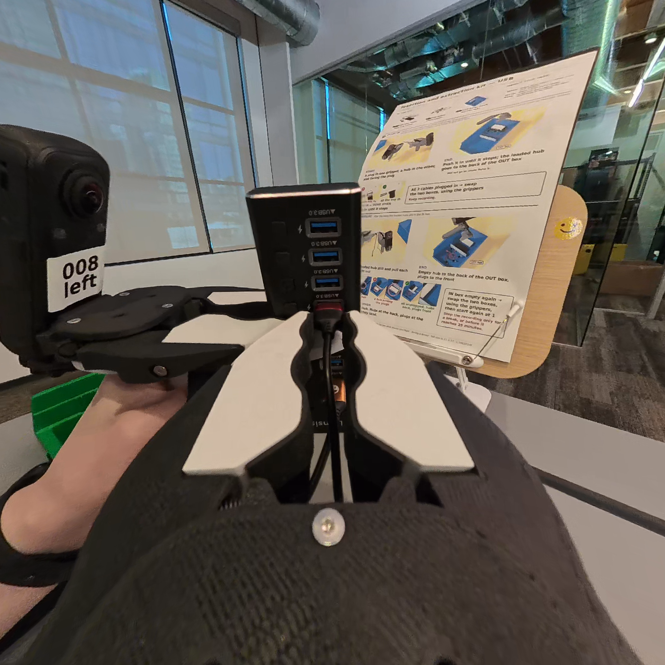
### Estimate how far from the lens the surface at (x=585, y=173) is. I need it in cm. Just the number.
421

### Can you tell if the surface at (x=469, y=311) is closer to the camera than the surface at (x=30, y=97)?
Yes

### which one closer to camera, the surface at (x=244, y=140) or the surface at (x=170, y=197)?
surface at (x=170, y=197)

